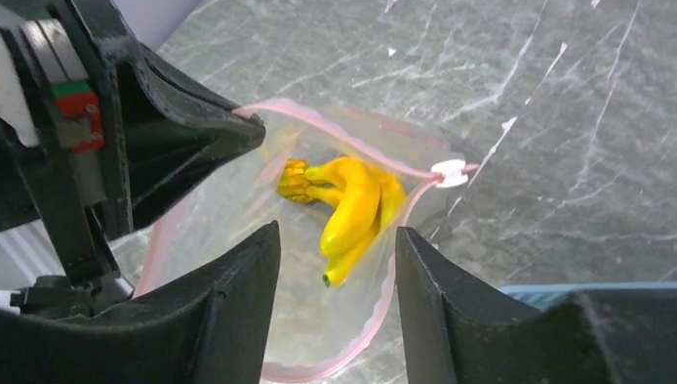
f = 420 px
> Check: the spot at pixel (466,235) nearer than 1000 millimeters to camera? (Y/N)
Y.
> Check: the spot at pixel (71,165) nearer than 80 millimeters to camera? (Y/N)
N.
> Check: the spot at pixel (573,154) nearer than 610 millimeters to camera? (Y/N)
Y.
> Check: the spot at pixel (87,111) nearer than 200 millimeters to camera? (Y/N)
Y.
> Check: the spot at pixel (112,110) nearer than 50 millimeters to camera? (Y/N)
N.
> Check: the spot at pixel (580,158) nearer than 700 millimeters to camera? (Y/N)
Y.
